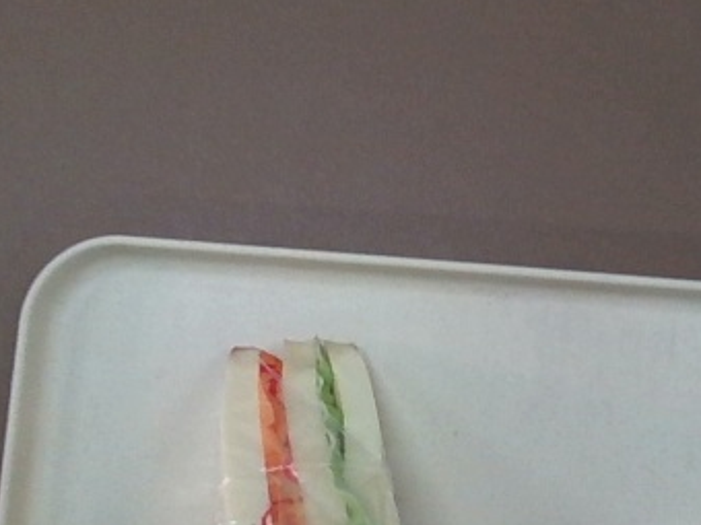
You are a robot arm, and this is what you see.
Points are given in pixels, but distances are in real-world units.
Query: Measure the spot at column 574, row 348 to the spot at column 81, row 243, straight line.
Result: About 7.1 inches, straight-line.
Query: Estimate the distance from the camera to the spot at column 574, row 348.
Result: Roughly 11.3 inches.
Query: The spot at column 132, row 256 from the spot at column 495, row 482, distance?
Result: It's about 6.1 inches.
